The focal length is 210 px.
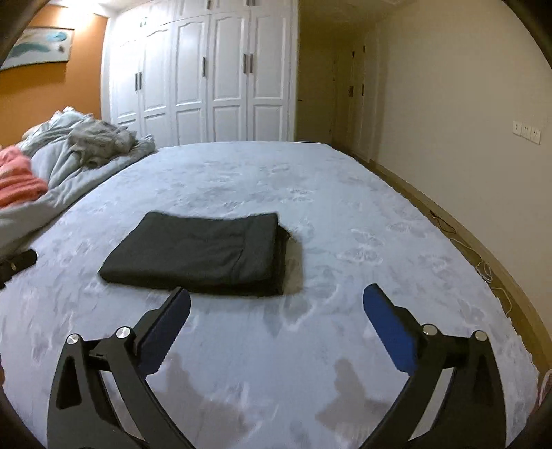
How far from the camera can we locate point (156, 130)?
6.340ft

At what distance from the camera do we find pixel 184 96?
177.1 centimetres

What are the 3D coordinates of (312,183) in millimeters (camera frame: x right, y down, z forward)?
(125, -138, 694)

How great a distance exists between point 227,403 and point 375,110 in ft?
10.77

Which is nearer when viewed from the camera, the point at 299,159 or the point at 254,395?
the point at 254,395

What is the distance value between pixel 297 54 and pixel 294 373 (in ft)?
7.66

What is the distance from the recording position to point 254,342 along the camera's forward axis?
22.8cm

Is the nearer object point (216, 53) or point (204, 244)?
point (204, 244)

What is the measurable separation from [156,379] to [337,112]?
451.9 cm

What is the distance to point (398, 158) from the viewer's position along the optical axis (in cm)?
213.1

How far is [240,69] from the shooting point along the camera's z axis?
1.67 metres

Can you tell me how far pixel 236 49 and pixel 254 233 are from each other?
7.080 feet

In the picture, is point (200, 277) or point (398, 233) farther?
point (398, 233)

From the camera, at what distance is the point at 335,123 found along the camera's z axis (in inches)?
151.39

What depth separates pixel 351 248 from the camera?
39.5cm

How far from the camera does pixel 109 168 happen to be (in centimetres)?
86.2

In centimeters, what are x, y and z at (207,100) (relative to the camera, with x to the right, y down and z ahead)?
(-68.4, -127.1, 181.9)

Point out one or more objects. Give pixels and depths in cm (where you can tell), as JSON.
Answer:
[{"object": "switch plate", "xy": [526, 131]}, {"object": "pants", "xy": [204, 254], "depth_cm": 32.1}, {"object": "wardrobe doors", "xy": [207, 79], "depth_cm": 170.2}, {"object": "bed", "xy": [345, 225], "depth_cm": 47.0}, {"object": "cream wall", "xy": [466, 104]}, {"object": "grey blanket", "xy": [93, 145]}]
